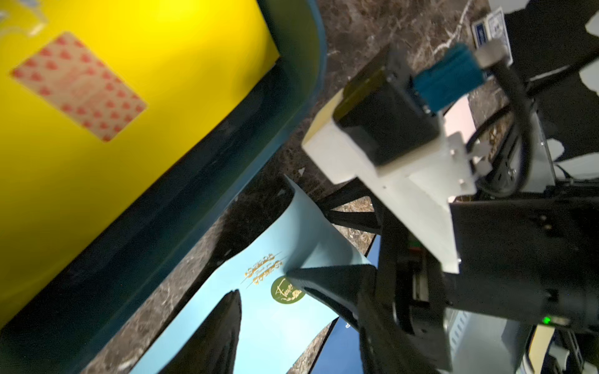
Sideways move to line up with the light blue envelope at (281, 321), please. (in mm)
11 mm to the left
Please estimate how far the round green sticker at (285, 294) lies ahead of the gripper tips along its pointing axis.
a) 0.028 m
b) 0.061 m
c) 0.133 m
b)
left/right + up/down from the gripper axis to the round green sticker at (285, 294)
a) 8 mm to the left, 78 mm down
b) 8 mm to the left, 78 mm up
a)
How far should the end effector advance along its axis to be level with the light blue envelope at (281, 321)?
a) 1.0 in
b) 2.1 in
b)
